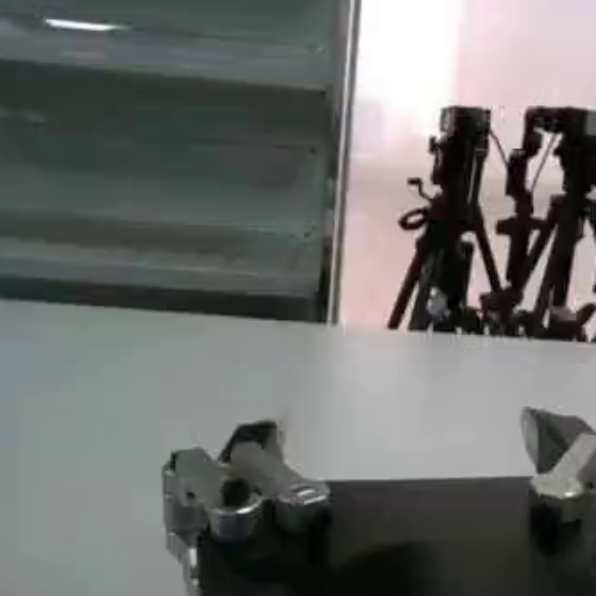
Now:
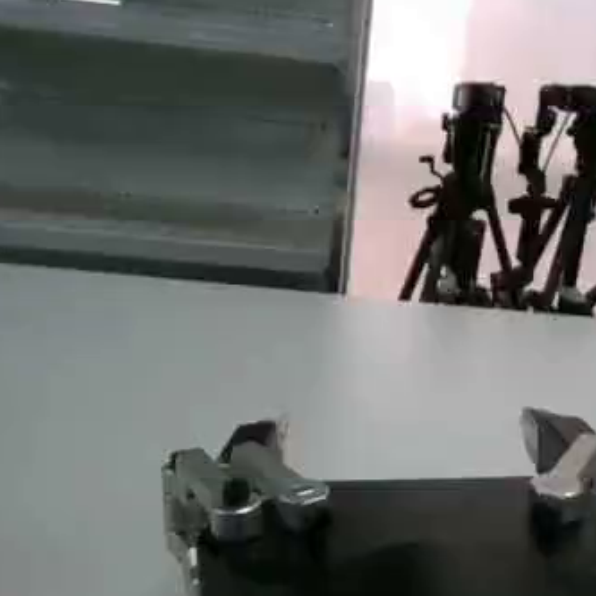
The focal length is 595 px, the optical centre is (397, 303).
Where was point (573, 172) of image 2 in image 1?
[560, 193]
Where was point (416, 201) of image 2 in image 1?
[405, 223]
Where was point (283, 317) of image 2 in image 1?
[271, 347]
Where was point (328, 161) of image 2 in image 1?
[317, 186]
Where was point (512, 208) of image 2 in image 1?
[501, 229]
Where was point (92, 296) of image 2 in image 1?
[79, 328]
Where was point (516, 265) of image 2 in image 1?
[506, 286]
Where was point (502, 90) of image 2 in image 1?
[487, 113]
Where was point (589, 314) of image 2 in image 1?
[579, 333]
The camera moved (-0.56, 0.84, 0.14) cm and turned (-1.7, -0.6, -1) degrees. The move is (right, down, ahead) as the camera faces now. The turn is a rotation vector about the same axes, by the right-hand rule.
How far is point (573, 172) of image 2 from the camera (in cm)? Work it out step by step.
Match in image 1: (560, 193)
Lens distortion: small
Without the rotation = (560, 193) rotated by (1.7, 0.6, 1) degrees = (570, 177)
Parallax in y = 177 - 172 = 5 px, too small to triangulate
Estimated depth ≈ 127.8 cm
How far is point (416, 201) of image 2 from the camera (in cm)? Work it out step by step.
Match in image 1: (405, 223)
Lens distortion: small
Without the rotation = (405, 223) rotated by (1.7, 0.6, 1) degrees = (413, 205)
Parallax in y = 205 - 201 = 4 px, too small to triangulate
Estimated depth ≈ 136.3 cm
